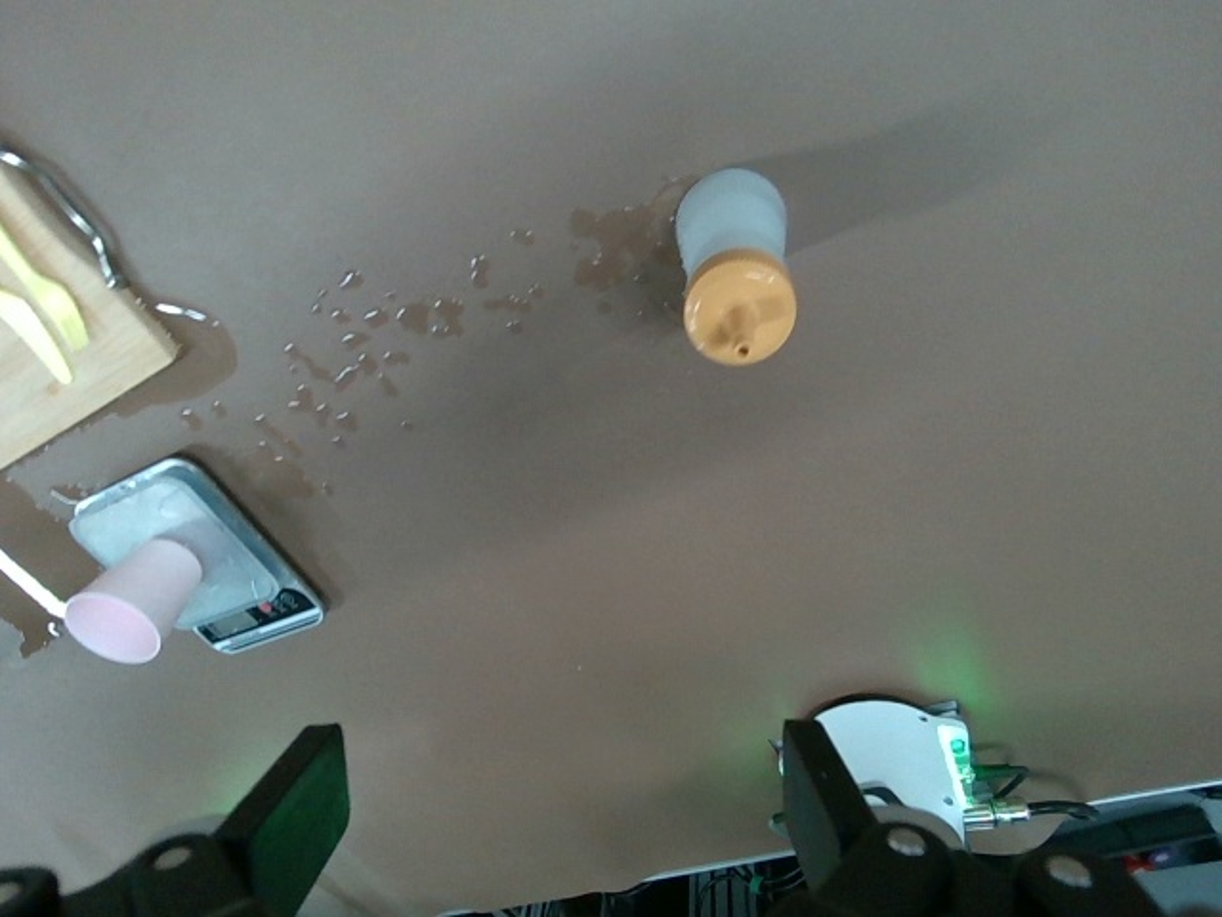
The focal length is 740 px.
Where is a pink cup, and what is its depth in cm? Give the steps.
Pixel: (125, 612)
Edge pixels: (100, 576), (174, 620)
Apparent size = √((174 - 100)² + (620 - 576)²) = 86 px
Actual size ≈ 6.5 cm
Depth = focal length × actual size / apparent size = 740 × 6.5 / 86 = 55.9 cm
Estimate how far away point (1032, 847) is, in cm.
81.9
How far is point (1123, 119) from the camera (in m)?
0.427
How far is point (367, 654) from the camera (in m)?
0.762
